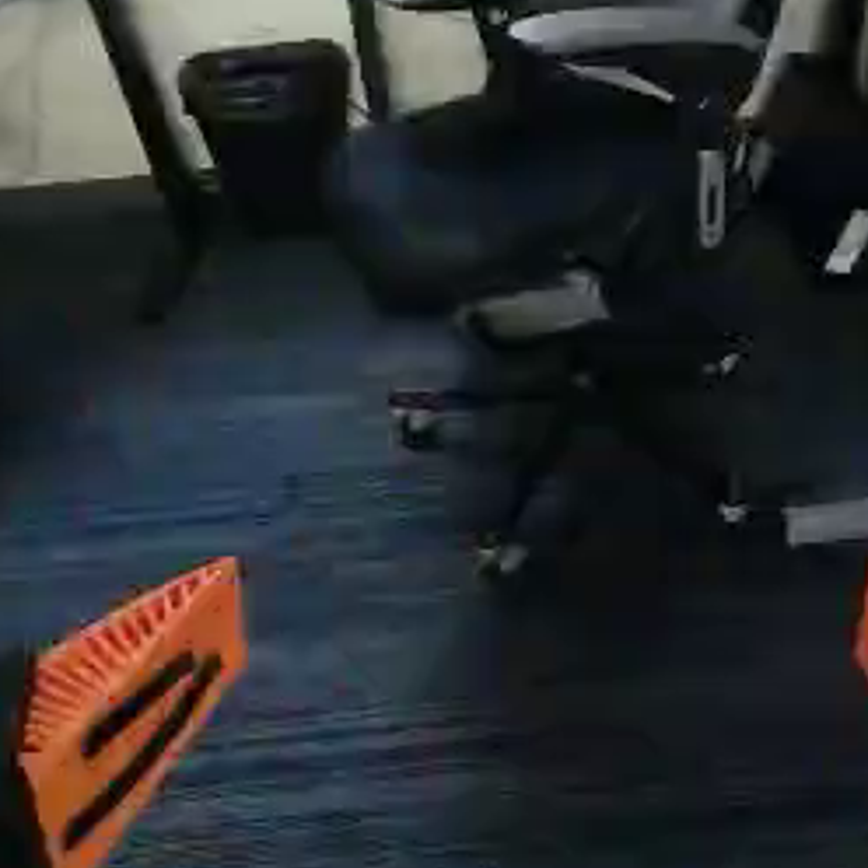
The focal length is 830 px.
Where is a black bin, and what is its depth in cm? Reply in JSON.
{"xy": [274, 131], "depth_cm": 192.2}
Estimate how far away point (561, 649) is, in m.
1.144
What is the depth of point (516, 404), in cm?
152.5
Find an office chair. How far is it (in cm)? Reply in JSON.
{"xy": [593, 117], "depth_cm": 118.1}
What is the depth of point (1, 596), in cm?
128.3
